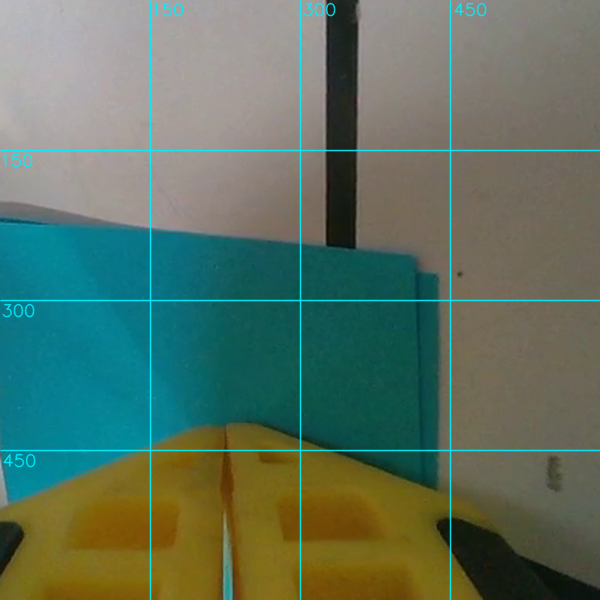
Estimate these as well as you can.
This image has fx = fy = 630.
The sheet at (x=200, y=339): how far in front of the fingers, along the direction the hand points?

0.008 metres

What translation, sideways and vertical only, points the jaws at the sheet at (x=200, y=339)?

left 0.004 metres, up 0.016 metres

